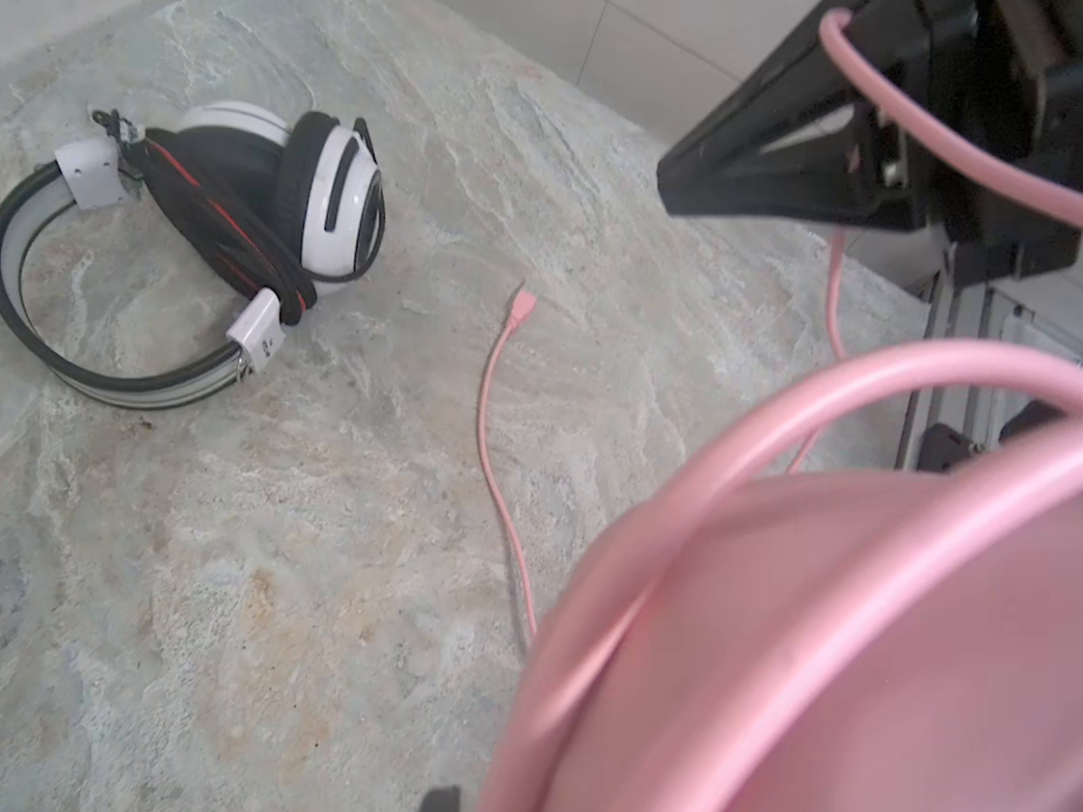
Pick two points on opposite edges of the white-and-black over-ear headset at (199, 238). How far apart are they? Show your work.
Real span: about 14.3 cm
Opposite edges: (109, 138), (281, 329)
Span in the image = sqrt((281 - 109)^2 + (329 - 138)^2) = 257 px
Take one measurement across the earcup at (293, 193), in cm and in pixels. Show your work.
Real span: about 7.6 cm
Opposite edges: (280, 237), (319, 113)
Span in the image = sqrt((319 - 280)^2 + (237 - 113)^2) = 130 px
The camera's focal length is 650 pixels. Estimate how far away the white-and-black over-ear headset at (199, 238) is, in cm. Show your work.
Distance = focal length * real span / span in the image = 650 * 14.3 / 257 = 36.2 cm
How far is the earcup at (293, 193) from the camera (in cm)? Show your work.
Distance = focal length * real span / span in the image = 650 * 7.6 / 130 = 38.0 cm
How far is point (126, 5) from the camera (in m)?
0.572
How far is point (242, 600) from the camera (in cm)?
34.8
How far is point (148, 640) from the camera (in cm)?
32.8
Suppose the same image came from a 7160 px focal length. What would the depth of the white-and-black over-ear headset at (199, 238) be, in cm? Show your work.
Distance = focal length * real span / span in the image = 7160 * 14.3 / 257 = 398.4 cm
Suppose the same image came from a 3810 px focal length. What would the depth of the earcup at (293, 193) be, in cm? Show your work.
Distance = focal length * real span / span in the image = 3810 * 7.6 / 130 = 222.7 cm
